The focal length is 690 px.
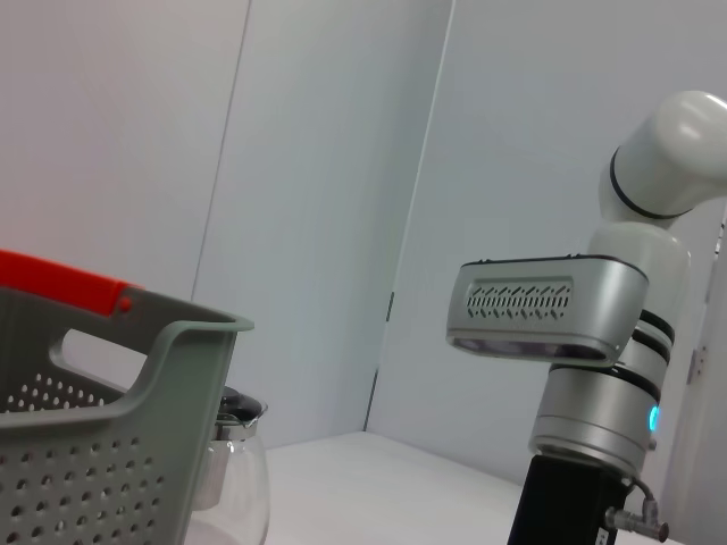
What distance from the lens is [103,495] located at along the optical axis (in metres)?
0.293

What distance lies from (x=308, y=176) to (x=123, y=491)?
1.787ft

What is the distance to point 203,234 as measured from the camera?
2.201ft

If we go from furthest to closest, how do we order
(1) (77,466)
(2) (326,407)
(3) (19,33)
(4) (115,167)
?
(2) (326,407) → (4) (115,167) → (3) (19,33) → (1) (77,466)

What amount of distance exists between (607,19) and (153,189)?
2.186 feet

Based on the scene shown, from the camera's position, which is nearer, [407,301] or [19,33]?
[19,33]

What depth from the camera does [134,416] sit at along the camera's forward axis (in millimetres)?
298

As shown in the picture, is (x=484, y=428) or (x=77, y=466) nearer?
(x=77, y=466)

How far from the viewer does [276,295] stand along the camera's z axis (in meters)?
0.786

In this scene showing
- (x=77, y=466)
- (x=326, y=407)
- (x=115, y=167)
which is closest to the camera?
(x=77, y=466)

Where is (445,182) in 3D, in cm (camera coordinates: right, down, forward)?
(13.0, -13.9, 101.1)

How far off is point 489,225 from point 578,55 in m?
0.258

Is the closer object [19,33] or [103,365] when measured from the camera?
[19,33]

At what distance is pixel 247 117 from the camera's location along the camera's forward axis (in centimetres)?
69.7

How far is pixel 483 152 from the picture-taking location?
3.253 feet

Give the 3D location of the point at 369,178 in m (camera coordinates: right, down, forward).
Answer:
(0.017, -0.132, 0.921)

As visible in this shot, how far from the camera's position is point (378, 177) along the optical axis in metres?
0.937

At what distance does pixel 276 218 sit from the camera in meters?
0.763

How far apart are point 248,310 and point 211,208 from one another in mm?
129

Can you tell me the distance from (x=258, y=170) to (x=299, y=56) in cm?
13.8

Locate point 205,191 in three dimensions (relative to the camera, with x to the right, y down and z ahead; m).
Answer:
(-0.145, -0.082, 0.663)

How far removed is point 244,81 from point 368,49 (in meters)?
0.242

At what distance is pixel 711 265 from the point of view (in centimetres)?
85.1
